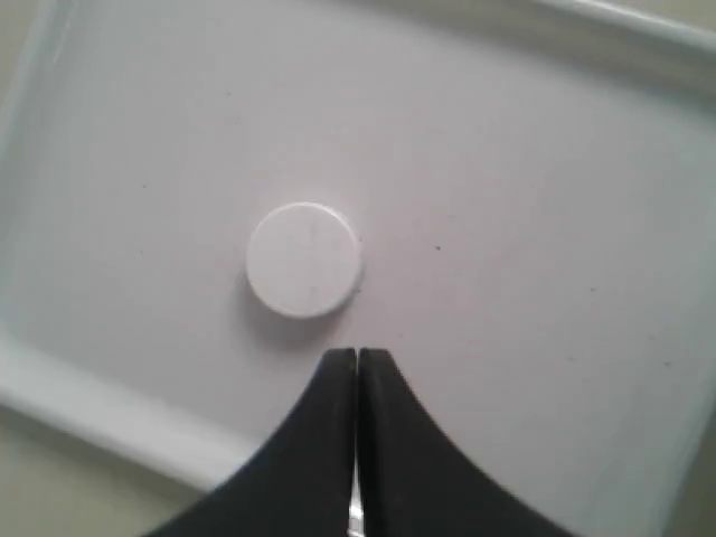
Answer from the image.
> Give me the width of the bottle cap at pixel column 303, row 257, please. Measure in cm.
4.2 centimeters
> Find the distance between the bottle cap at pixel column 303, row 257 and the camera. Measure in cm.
19.7 centimeters
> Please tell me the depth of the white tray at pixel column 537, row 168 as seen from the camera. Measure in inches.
7.6 inches
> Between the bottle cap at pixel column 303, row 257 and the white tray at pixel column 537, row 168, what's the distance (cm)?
8.8 centimeters
